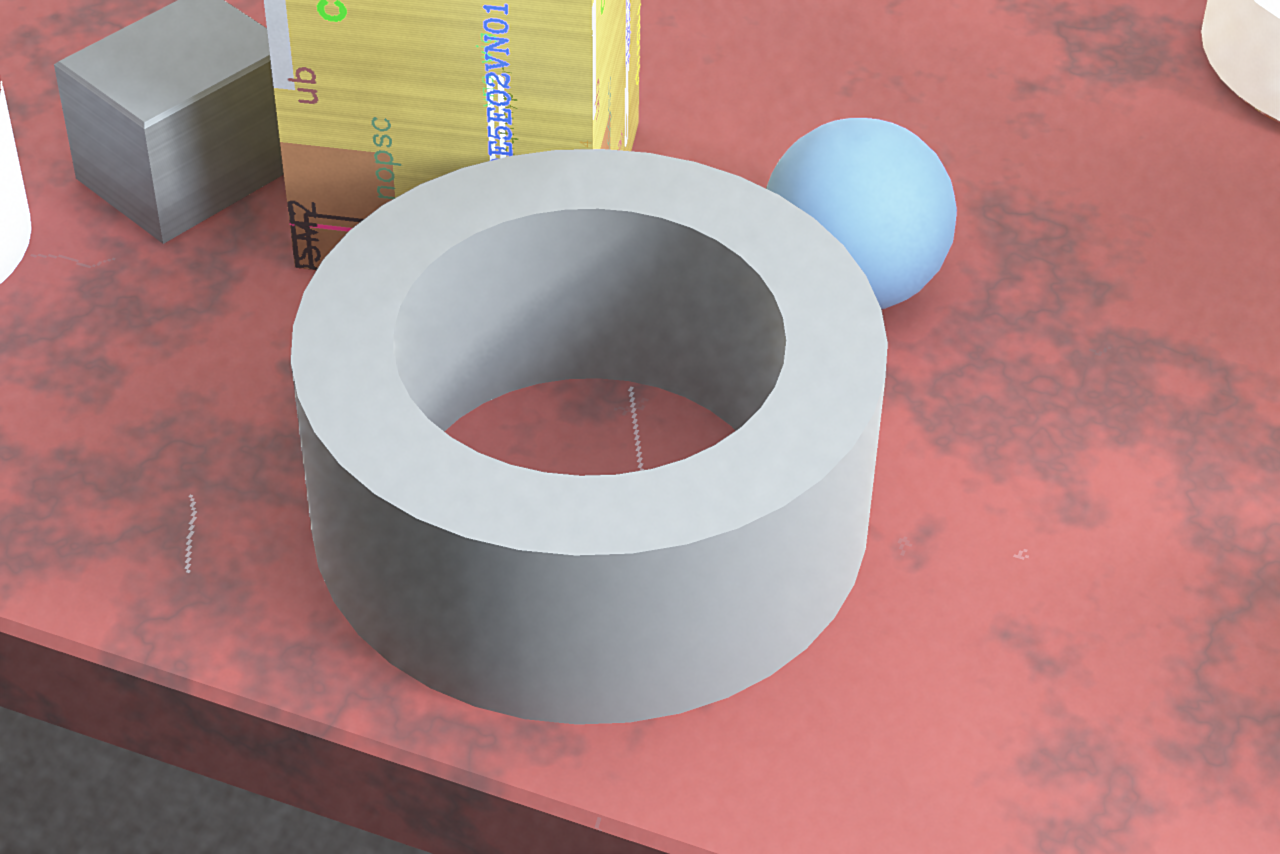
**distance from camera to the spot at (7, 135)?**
54.3 cm.

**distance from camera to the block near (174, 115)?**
54.3 cm.

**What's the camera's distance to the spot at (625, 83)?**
56.2 cm.

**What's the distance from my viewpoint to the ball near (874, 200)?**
51.9 cm.

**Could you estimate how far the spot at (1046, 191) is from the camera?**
58.1 cm.

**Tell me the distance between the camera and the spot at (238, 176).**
56.9 cm.

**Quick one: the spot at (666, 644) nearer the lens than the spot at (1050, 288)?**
Yes.

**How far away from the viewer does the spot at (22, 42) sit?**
61.8 cm.

